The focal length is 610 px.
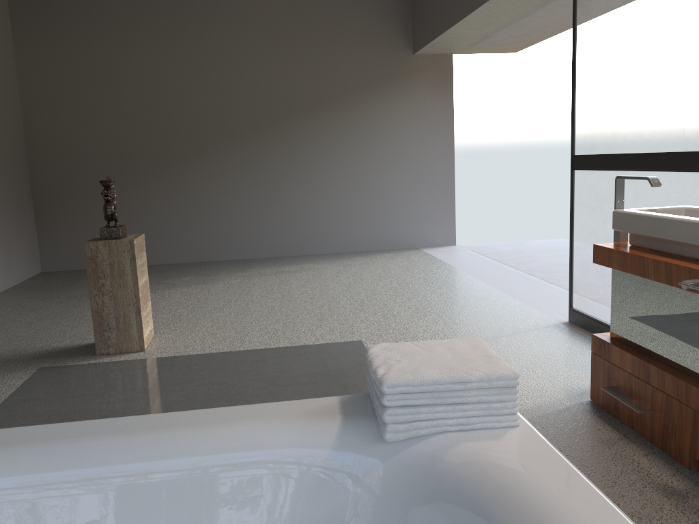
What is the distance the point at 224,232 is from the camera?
7163mm

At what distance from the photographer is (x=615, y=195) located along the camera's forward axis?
9.00 ft

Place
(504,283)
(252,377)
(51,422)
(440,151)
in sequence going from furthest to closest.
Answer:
1. (440,151)
2. (504,283)
3. (252,377)
4. (51,422)

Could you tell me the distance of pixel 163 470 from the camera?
1344 millimetres

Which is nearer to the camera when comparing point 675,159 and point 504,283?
point 675,159

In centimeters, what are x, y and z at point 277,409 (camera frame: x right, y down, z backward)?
(-18, 38, -151)

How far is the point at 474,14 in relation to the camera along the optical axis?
5253 millimetres

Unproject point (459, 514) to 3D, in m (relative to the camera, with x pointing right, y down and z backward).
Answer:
(0.22, 0.51, -1.18)

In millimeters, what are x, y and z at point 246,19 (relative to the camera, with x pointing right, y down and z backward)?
(-1170, -2677, -6848)

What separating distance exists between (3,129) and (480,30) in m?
4.89

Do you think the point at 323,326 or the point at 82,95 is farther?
the point at 82,95

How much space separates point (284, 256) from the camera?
7.27 meters

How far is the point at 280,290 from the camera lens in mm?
5366

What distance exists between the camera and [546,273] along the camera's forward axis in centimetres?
561

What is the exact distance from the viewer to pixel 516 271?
18.8 ft

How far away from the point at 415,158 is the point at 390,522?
6.35 metres

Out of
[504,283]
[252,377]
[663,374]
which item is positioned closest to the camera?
[663,374]

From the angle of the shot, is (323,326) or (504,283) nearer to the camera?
(323,326)

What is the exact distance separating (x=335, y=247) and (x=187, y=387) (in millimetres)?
4416

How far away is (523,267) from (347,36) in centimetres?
337

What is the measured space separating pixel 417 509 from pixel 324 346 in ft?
7.92

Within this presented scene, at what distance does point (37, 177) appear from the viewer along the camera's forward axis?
678 cm

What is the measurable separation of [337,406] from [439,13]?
5.44 metres
